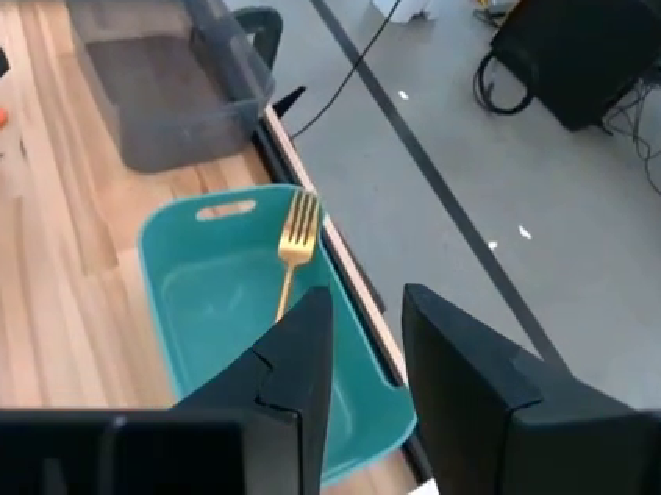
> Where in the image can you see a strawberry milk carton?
strawberry milk carton not visible
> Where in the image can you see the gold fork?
[296, 233]
